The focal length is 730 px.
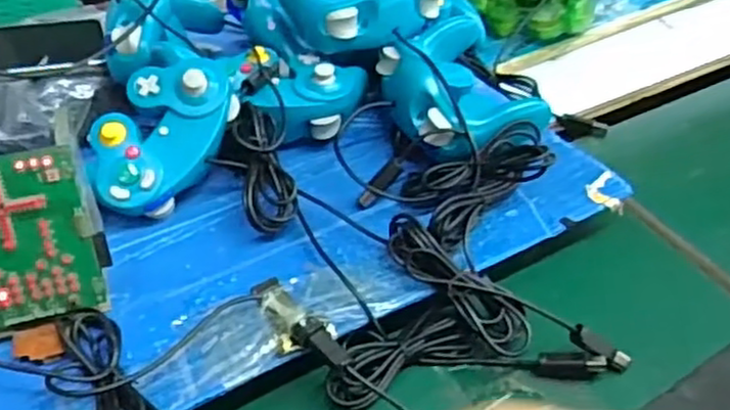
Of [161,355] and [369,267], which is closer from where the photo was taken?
[161,355]

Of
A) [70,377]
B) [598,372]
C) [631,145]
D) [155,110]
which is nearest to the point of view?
[70,377]

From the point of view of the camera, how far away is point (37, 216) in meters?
0.43

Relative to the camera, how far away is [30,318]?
1.458 feet

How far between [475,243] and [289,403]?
0.17 meters

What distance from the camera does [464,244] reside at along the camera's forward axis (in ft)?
1.67

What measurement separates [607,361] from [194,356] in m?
0.26

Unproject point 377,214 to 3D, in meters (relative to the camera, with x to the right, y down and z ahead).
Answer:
(0.009, 0.007, 0.544)

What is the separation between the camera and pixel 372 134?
630 millimetres

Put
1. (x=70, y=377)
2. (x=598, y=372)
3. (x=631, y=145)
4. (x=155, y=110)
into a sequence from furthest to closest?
(x=631, y=145), (x=155, y=110), (x=598, y=372), (x=70, y=377)

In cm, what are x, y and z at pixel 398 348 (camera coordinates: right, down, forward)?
(2.1, 9.3, 47.5)

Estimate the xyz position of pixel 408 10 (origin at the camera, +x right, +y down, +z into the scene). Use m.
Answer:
(0.036, -0.163, 0.614)

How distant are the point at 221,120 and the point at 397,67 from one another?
151mm

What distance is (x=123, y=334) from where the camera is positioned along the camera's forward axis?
46.2 cm

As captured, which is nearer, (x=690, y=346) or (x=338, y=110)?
(x=690, y=346)

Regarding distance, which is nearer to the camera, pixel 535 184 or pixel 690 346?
pixel 690 346

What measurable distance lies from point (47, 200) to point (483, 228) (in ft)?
0.97

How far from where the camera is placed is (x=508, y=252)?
521 millimetres

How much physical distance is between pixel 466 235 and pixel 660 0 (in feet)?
1.71

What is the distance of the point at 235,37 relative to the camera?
0.73 meters

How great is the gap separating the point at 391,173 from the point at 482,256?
0.09 metres

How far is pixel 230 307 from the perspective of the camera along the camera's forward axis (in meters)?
0.47

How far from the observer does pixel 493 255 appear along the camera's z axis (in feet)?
1.69
